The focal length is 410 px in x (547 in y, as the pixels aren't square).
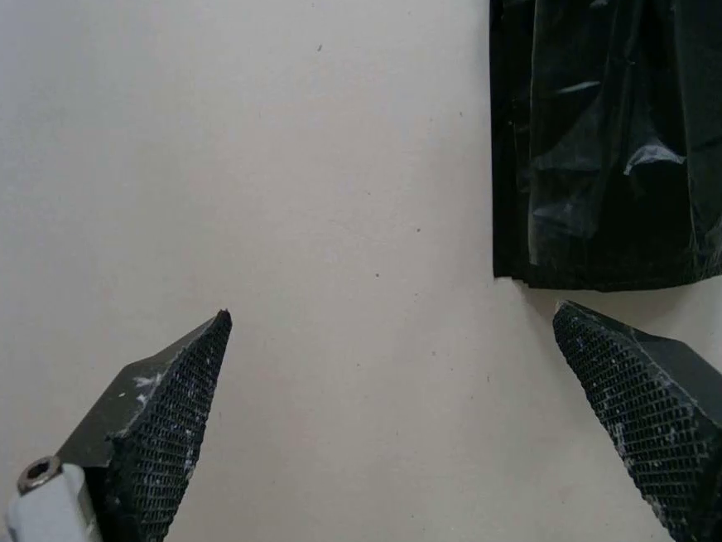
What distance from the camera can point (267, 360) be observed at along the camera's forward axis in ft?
1.966

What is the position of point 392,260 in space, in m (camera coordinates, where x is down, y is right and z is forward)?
(-0.010, 0.044, 0.569)

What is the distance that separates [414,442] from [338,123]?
1.201 ft

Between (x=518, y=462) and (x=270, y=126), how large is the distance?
0.514 metres

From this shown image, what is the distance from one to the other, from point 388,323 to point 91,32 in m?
0.513

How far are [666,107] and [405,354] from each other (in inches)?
14.86

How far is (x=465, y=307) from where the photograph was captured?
0.571 metres

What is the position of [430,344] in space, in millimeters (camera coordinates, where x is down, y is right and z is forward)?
(80, 101, 581)

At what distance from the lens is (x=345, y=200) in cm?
56.4

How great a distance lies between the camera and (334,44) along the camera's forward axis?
54.1cm

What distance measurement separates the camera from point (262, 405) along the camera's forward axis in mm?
609

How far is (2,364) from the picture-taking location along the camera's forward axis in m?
0.624

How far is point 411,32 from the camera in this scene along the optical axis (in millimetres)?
532

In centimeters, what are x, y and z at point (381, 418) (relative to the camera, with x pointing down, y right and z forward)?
(16.6, 3.0, 60.1)

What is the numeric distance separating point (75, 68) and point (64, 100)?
3.9cm

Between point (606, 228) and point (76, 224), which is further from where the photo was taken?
point (76, 224)

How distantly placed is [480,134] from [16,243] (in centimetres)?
68.6

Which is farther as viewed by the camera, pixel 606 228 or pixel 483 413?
pixel 483 413

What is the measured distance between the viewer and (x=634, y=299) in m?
0.551

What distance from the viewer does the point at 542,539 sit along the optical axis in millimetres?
614
